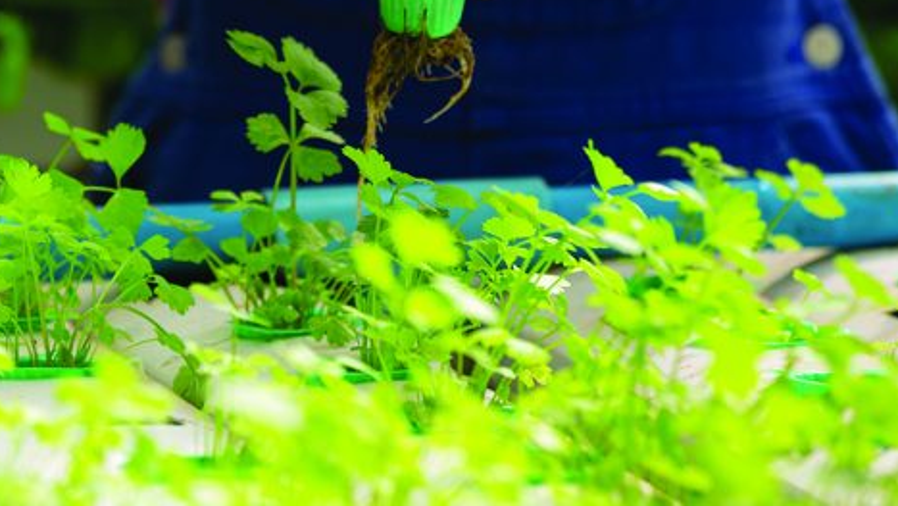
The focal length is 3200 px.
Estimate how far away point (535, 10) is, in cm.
160.2
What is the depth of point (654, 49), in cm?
162.2
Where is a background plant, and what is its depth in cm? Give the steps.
Location: (274, 220)
Edges: (274, 328), (293, 39)
Size in the image = sqrt((293 - 274)^2 + (328 - 39)^2) = 290 px
Physical size: about 12.0 cm
Distance = focal length * physical size / size in the image = 3200 * 12.0 / 290 = 132.4 cm
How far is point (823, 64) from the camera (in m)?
1.706
